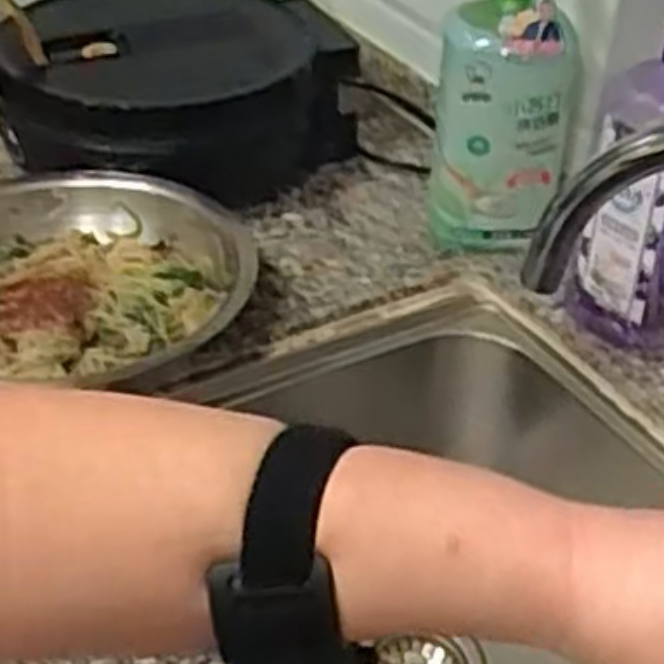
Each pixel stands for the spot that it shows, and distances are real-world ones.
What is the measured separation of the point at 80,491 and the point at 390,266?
0.71 metres

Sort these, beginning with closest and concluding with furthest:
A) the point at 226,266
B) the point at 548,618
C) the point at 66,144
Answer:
the point at 548,618, the point at 226,266, the point at 66,144

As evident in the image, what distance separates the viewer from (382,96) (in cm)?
123.9

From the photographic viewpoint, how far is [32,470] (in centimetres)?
31.9

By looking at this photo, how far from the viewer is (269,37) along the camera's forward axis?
1.11 meters

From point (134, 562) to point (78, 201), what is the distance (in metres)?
0.70

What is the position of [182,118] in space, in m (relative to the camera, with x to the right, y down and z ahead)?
(-0.127, -0.182, 0.977)

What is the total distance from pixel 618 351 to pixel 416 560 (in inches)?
25.75

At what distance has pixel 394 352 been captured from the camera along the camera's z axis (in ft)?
3.30

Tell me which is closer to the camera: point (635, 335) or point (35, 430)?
point (35, 430)

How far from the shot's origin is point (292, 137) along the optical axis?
1068mm

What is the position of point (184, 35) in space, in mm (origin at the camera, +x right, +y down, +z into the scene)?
(-139, -280, 1081)

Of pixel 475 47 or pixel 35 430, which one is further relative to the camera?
pixel 475 47

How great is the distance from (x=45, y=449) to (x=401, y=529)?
102 millimetres

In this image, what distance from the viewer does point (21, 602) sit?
0.33 meters

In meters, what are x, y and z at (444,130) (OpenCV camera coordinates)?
(0.097, -0.173, 0.970)

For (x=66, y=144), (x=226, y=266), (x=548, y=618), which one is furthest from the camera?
(x=66, y=144)

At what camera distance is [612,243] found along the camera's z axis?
2.840 feet

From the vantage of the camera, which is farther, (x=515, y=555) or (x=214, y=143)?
(x=214, y=143)

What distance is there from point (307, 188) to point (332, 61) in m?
0.12

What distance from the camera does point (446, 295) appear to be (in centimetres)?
99.6

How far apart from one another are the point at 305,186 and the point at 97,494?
80.0 cm

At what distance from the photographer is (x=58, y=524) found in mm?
318
